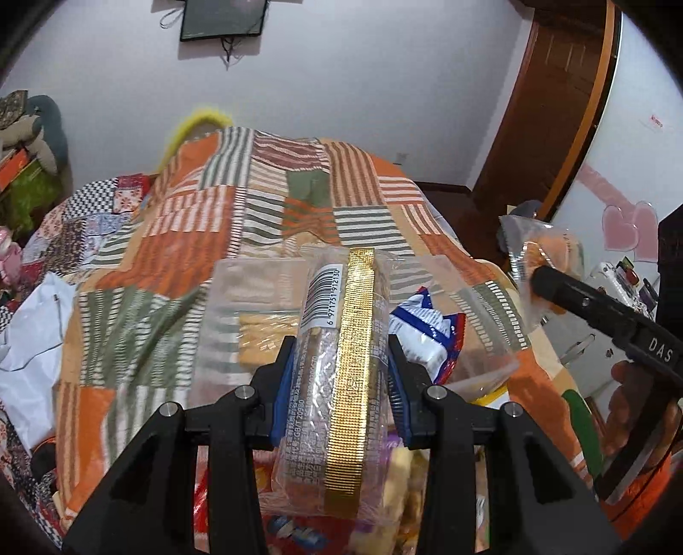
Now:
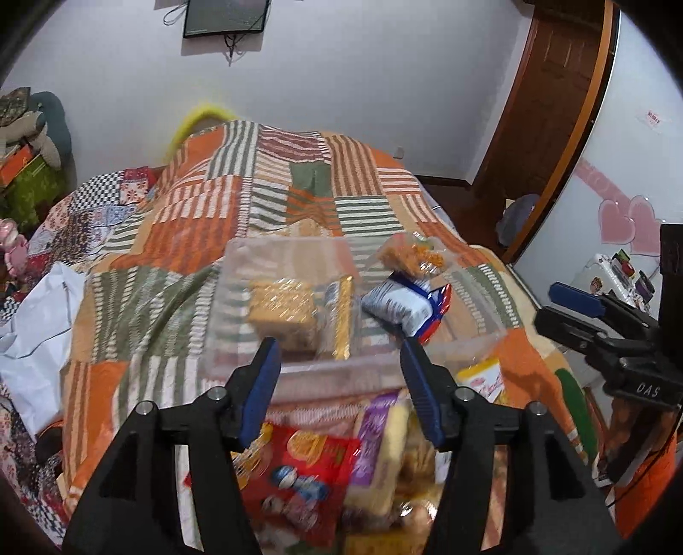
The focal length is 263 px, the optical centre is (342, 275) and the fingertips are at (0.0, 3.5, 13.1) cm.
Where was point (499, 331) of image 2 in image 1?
[507, 354]
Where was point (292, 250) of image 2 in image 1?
[288, 268]
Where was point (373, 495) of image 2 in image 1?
[374, 540]
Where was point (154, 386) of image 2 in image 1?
[142, 418]
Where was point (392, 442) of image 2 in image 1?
[394, 485]
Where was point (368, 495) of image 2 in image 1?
[369, 541]
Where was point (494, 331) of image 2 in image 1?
[502, 354]
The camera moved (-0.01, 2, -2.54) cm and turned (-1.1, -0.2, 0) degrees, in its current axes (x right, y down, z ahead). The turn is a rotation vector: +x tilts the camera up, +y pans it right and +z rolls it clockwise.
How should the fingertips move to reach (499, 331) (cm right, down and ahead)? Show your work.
Match in image 1: (507, 354)
Lens distortion: too large to triangulate
Depth by eye ≈ 21.3 cm
Right of the camera ≈ 14.8 cm
Down from the camera ≈ 5.2 cm
From the fingertips = (right, down, depth) - fingertips = (14.8, 5.2, 21.3) - (0.0, 3.5, 13.1) = (14.8, 1.7, 8.2) cm
Would the fingertips close on that exact spot? no
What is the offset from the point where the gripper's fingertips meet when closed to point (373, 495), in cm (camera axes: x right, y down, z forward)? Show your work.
Match in image 1: (374, 540)
Lens distortion: too large to triangulate
Depth by eye ≈ 12.7 cm
Right of the camera ≈ 2.0 cm
Down from the camera ≈ 14.5 cm
From the fingertips = (right, down, depth) - fingertips = (2.0, 14.5, 12.7) - (0.0, 3.5, 13.1) = (2.0, 11.0, -0.4) cm
Would the fingertips close on that exact spot? no
